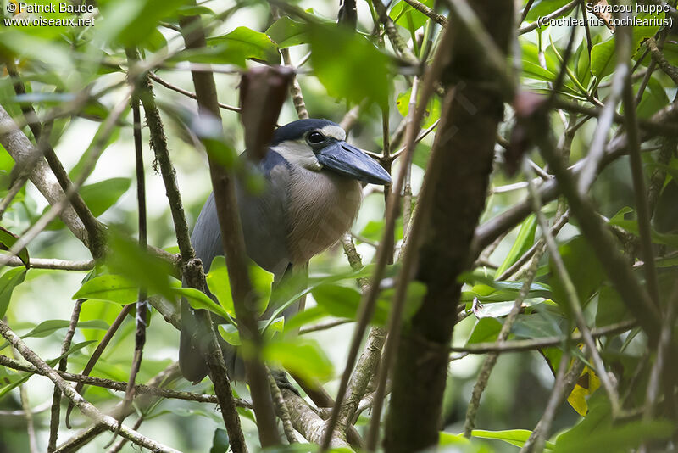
Grasp planning: width of the bird at x=283, y=218? Use meters. -> 0.15 m
